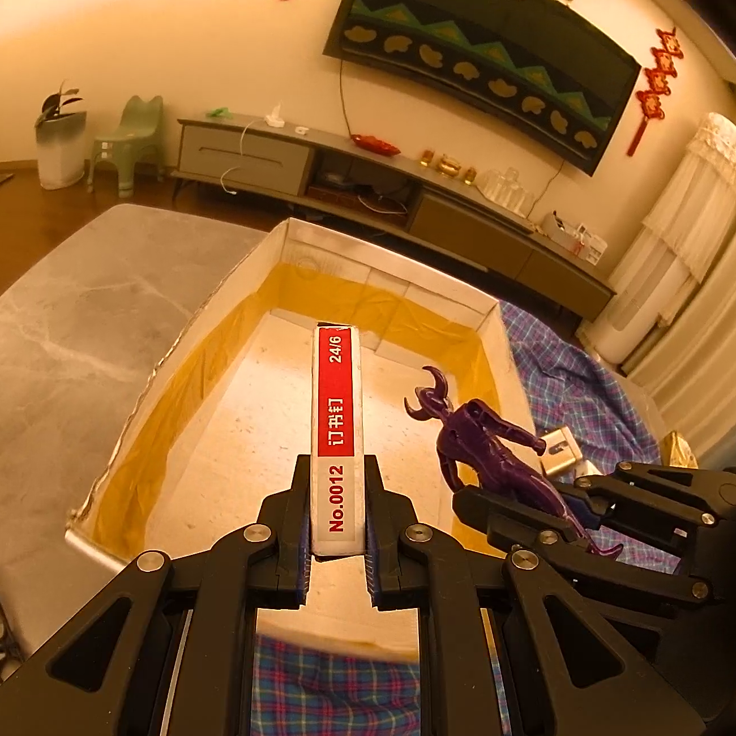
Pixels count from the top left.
**Question:** How broad is the cardboard box seen at (336, 448)? Reply in plain English.
**Answer:** Probably around 1.4 cm.

**Question:** So how far away from us is the cardboard box seen at (336, 448) in this picture? Reply in plain English.
**Answer:** Depth: 9.4 cm.

